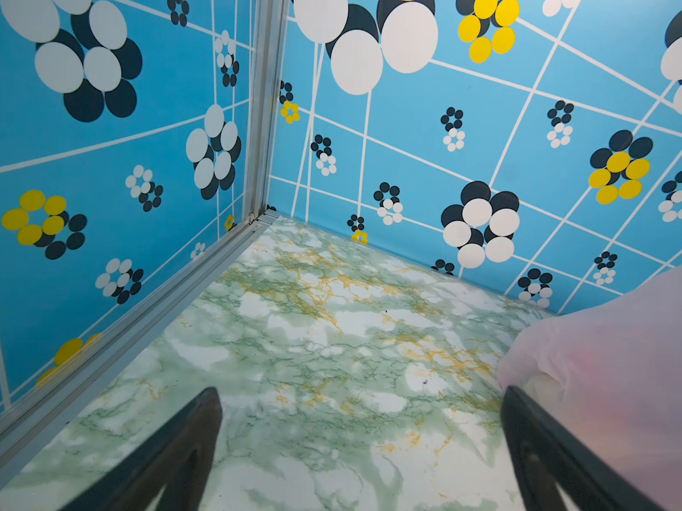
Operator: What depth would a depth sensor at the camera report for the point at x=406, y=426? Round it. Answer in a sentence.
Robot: The distance between the lens and the point at x=406, y=426 is 0.33 m.
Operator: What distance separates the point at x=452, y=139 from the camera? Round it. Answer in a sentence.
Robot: The distance between the camera and the point at x=452, y=139 comes out to 0.50 m.
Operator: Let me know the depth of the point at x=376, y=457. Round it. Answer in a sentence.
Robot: Measured from the camera, the point at x=376, y=457 is 0.30 m away.
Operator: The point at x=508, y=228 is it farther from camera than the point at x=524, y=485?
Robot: yes
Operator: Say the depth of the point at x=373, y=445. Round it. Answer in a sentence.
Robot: The distance from the camera to the point at x=373, y=445 is 0.31 m.
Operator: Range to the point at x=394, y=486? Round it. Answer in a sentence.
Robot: The distance from the camera to the point at x=394, y=486 is 0.28 m.
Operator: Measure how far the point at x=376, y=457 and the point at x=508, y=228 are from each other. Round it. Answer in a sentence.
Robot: The distance separating the point at x=376, y=457 and the point at x=508, y=228 is roughly 0.46 m.
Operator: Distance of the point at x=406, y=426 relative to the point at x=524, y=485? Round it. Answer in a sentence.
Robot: Between the point at x=524, y=485 and the point at x=406, y=426, the distance is 0.27 m.
